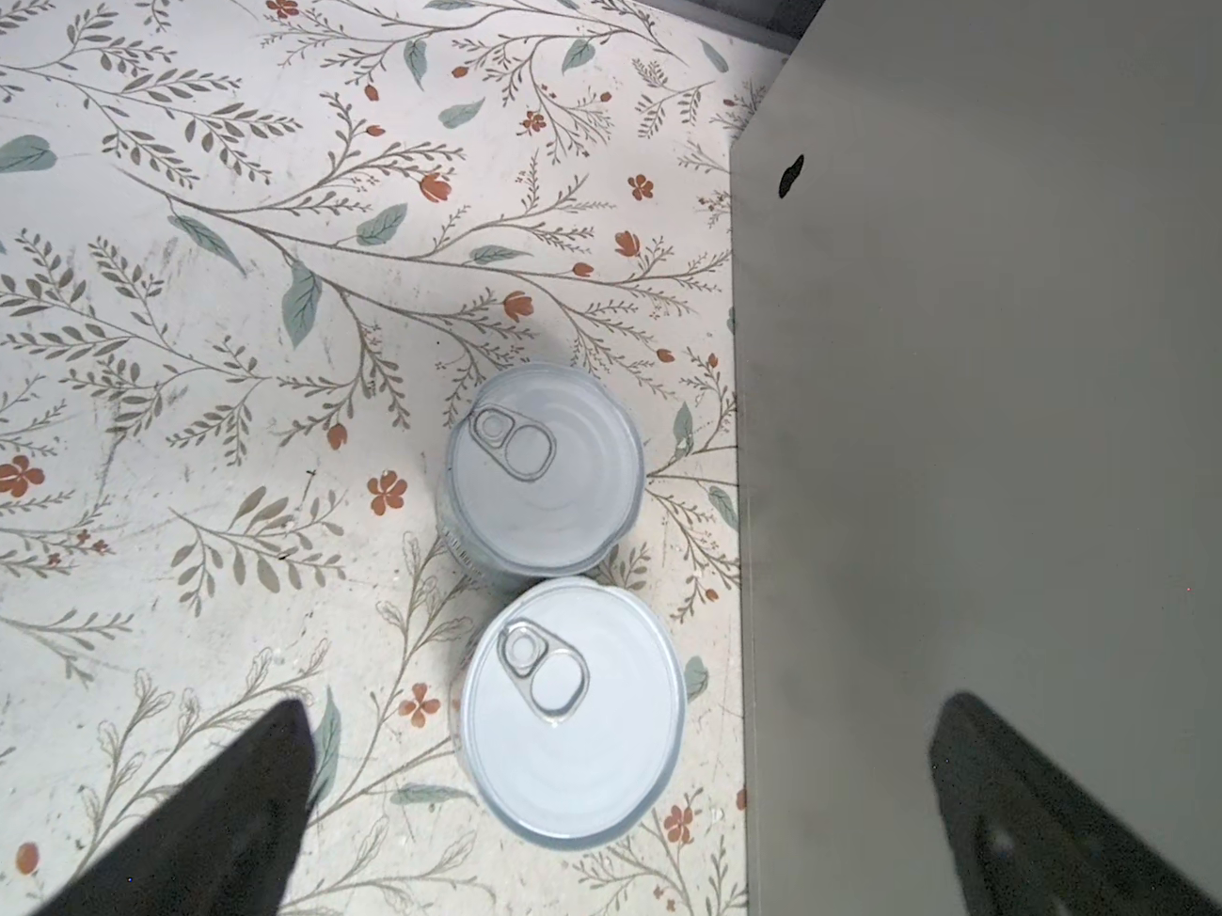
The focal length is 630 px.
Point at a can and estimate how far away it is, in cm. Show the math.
Pixel: (569, 693)
Edges: (487, 627), (658, 798)
Apparent size = sqrt((658 - 487)**2 + (798 - 627)**2) = 242 px
Physical size ~ 7.5 cm
Depth = focal length * physical size / apparent size = 630 * 7.5 / 242 = 19.5 cm
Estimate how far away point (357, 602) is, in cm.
25.1
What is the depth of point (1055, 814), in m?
0.07
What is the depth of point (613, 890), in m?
0.24
